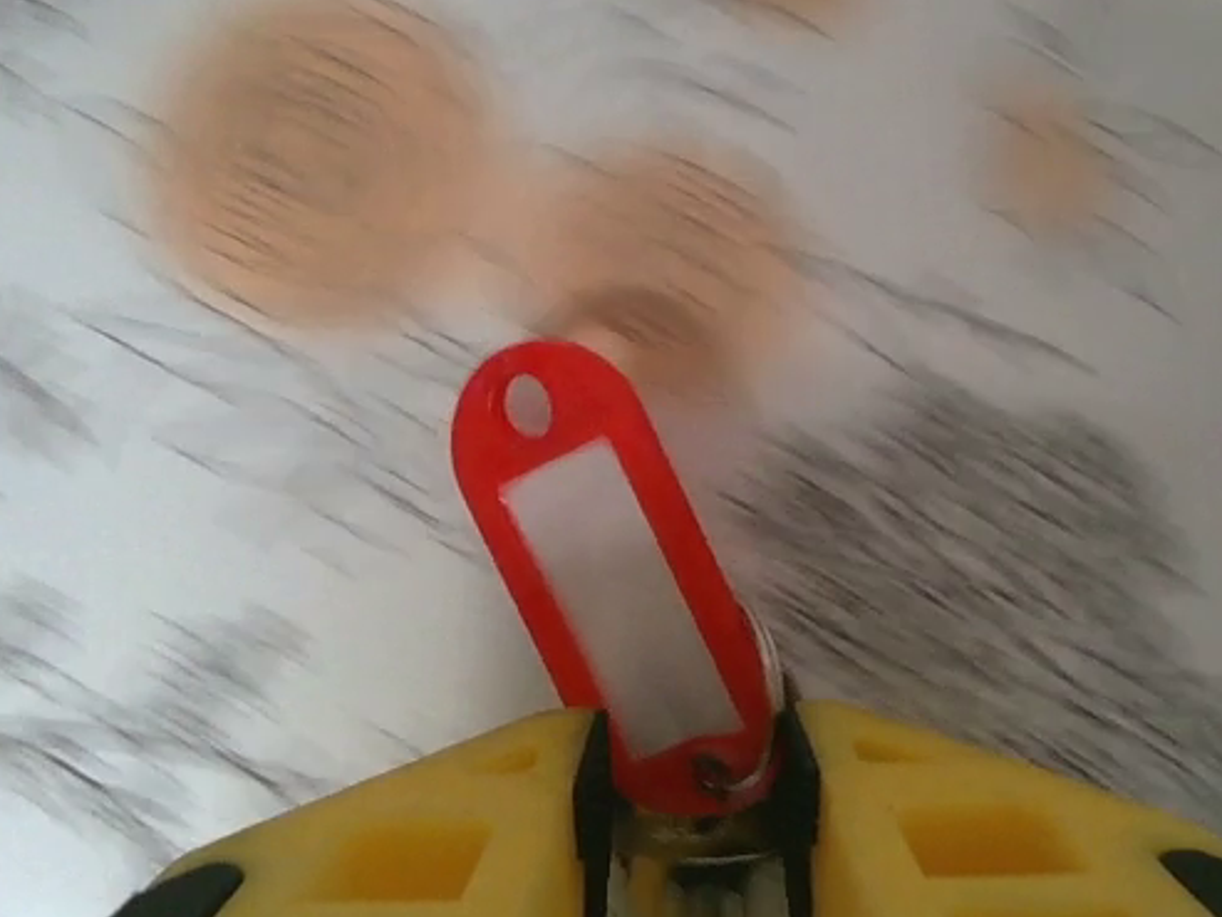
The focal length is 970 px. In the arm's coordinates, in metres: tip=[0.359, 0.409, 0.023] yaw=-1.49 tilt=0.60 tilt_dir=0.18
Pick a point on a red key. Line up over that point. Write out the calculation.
Red key: at (615, 581)
Spot straight below the gripper: (696, 749)
Gap right in the image ≈ -0.007 m
Gap up in the image ≈ 0.017 m
Image right, in the arm's axes = (cos(yaw), sin(yaw)) = (cos(-1.49), sin(-1.49)) = (0.081, -0.997)
Image up, in the arm's axes = (-sin(yaw), cos(yaw)) = (0.997, 0.081)
Move = gap right · image right + gap up · image up = -0.007 · (0.081, -0.997) + 0.017 · (0.997, 0.081) = (0.016, 0.008) m
Target = tip + move = (0.359, 0.409) + (0.016, 0.008) = (0.375, 0.417) m
Length of the move = √(0.016² + 0.008²) = 0.018 m
Lined up before moving (within 0.02 m)? 0.018 < 0.02, so yes
